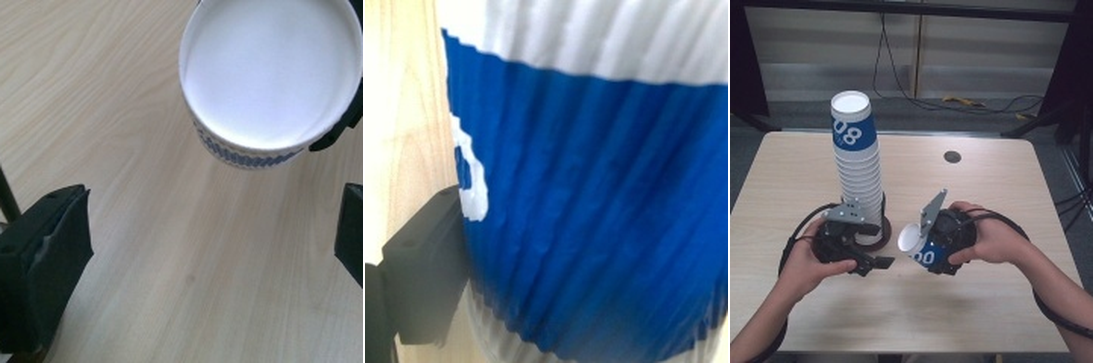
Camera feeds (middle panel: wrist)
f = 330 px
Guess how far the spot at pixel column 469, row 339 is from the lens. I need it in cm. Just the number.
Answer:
18.4
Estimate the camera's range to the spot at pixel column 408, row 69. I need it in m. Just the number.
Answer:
0.190
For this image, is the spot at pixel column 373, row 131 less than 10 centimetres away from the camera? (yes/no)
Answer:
no
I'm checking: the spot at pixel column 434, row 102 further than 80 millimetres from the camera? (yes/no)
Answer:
yes
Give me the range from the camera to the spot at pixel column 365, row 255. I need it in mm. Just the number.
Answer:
184
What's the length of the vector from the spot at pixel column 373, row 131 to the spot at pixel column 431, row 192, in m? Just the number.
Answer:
0.047
